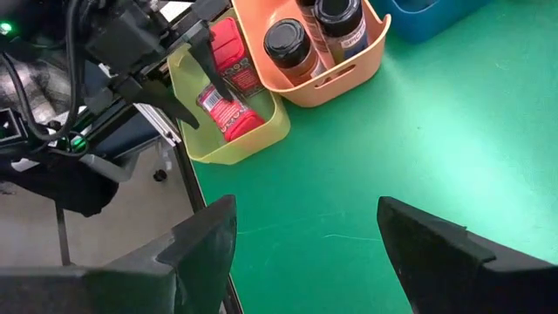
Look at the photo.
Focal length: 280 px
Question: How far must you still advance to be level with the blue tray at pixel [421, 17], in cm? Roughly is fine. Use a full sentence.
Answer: Moving straight along its axis, the tool tip reaches the level of the blue tray at pixel [421, 17] after 22 cm.

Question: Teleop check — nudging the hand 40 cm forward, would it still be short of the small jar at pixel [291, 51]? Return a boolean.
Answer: false

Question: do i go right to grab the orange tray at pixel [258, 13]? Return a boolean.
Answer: false

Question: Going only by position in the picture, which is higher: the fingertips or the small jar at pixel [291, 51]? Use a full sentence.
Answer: The small jar at pixel [291, 51] is higher in the picture.

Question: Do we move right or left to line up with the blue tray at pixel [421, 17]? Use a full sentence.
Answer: The side of the gripper that the blue tray at pixel [421, 17] is on is the right.

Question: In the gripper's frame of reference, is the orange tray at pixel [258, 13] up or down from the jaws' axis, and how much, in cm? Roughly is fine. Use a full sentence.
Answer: For the arm to point straight at the orange tray at pixel [258, 13], its up/down shift in the gripper frame is 11 cm up.

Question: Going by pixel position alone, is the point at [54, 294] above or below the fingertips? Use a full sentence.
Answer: In the camera image, the point at [54, 294] is below the fingertips.

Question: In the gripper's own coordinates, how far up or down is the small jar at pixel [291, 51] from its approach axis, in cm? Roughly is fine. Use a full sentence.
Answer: For the arm to point straight at the small jar at pixel [291, 51], its up/down shift in gripper coordinates is 6 cm up.

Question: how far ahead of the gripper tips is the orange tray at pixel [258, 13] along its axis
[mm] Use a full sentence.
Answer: Projected onto the approach axis, the distance from the fingertips to the orange tray at pixel [258, 13] comes to 349 mm.

